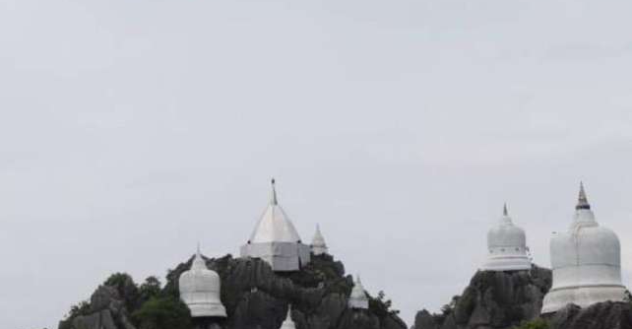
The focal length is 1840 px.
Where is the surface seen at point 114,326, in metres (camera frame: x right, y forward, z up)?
(-8.26, 75.26, -6.65)

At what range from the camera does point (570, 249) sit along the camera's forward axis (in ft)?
177

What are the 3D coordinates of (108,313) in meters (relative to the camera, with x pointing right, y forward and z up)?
(-8.55, 75.63, -6.15)

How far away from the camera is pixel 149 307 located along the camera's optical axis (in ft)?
253

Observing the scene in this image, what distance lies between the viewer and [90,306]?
77478 mm

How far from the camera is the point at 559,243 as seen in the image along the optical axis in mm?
53972

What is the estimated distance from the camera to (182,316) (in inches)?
3091

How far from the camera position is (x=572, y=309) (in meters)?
22.9

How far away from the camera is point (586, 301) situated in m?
52.2

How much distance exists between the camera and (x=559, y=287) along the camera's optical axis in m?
54.5

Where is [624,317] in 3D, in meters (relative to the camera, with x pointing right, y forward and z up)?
(3.57, 21.37, -1.77)

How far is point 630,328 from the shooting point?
69.9 feet
